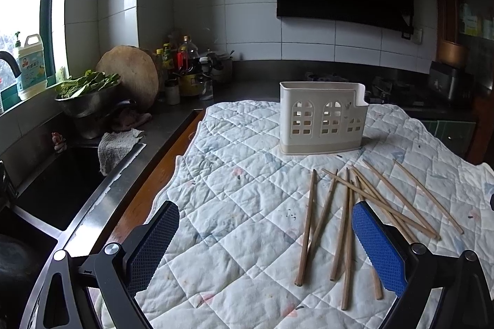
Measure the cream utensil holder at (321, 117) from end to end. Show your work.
Real span ≈ 15.4 cm
Opposite edges: (323, 153), (324, 82)
Span in pixels = √((324 - 323)² + (153 - 82)²) = 71 px
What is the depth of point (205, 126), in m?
0.580
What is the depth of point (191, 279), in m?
0.204
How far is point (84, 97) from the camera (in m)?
0.488
